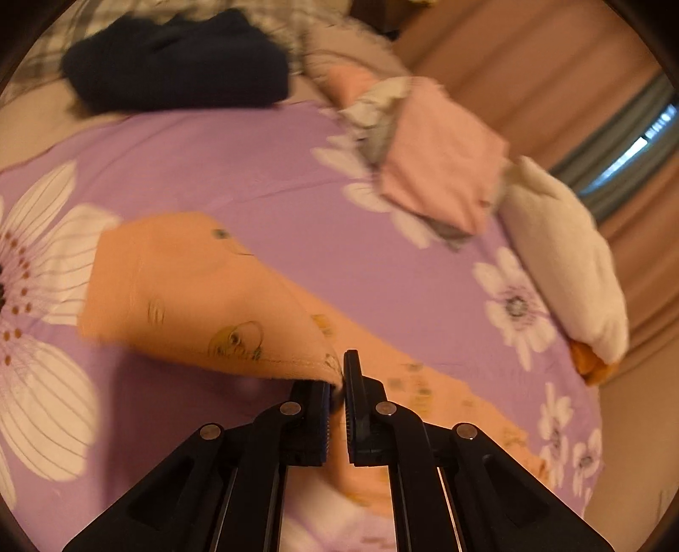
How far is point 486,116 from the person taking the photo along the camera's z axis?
0.90 m

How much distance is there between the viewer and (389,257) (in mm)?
275

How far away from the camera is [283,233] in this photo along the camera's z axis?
206 mm

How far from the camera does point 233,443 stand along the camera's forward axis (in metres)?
0.06

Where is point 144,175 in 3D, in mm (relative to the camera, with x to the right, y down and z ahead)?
(-156, -93, 151)

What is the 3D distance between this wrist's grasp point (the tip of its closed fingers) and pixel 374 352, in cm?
7.1

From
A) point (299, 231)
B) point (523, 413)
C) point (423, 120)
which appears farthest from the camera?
point (423, 120)

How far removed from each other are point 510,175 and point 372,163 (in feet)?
1.06

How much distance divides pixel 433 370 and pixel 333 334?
0.10 meters

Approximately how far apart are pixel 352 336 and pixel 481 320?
0.24 metres

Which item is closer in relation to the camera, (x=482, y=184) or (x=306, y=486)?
(x=306, y=486)

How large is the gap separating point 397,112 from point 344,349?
41.4 centimetres

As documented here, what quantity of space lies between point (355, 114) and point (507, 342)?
48.0 cm

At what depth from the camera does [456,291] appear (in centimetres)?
32.9

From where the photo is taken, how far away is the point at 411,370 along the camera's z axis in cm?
20.4

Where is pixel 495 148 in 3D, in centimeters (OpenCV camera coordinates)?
(29.2, -26.5, 36.8)

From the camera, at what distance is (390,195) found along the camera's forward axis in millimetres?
357

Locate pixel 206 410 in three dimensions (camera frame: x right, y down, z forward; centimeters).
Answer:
(-6.9, 6.2, 11.3)

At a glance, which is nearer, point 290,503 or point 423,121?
point 290,503

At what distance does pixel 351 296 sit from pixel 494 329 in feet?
0.89

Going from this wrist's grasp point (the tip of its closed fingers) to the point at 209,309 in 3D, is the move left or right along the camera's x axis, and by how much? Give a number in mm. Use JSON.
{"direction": "left", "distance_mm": 52}

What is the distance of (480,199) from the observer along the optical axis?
14.50 inches

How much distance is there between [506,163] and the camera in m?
0.45

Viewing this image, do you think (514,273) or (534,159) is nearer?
(514,273)

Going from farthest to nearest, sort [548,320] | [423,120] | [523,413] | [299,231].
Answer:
1. [548,320]
2. [423,120]
3. [523,413]
4. [299,231]

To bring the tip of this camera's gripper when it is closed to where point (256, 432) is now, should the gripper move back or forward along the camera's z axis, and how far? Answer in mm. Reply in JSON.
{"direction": "back", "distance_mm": 67}

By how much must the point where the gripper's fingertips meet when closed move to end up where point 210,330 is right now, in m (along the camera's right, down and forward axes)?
(-0.051, -0.019, -0.036)
